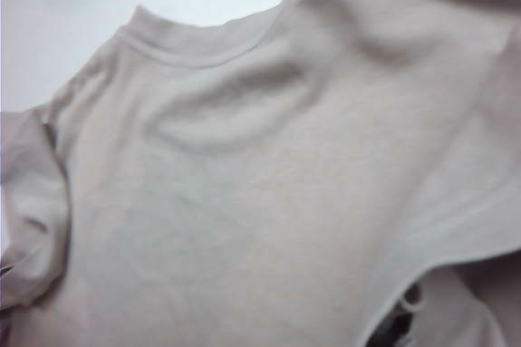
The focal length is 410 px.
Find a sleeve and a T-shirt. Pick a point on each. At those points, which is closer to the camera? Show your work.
Sleeve: at (34, 191), depth ≈ 35.1 cm
T-shirt: at (236, 188), depth ≈ 22.6 cm
Compare the depths: 22.6 < 35.1
Closer to the camera: T-shirt
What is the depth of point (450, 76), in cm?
16.0
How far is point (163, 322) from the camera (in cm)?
25.1
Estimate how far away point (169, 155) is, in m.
0.27
